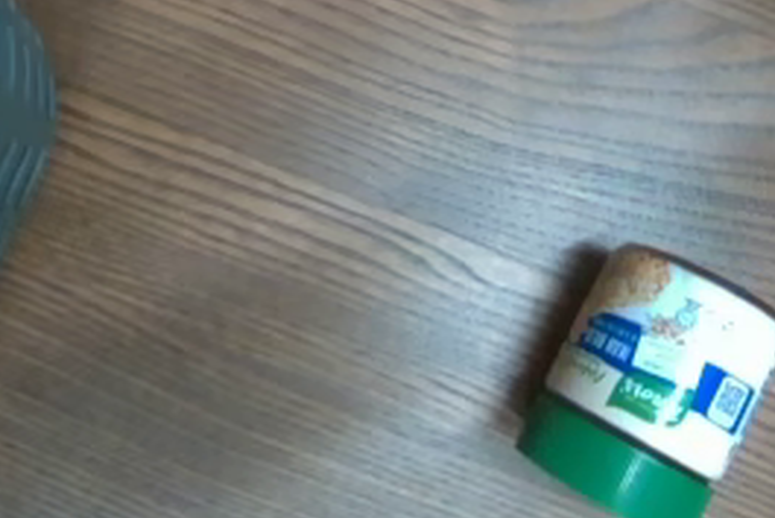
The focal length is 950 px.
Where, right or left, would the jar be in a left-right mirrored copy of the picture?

Left.

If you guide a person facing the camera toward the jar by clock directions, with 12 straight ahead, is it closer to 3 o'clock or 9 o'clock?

9 o'clock.

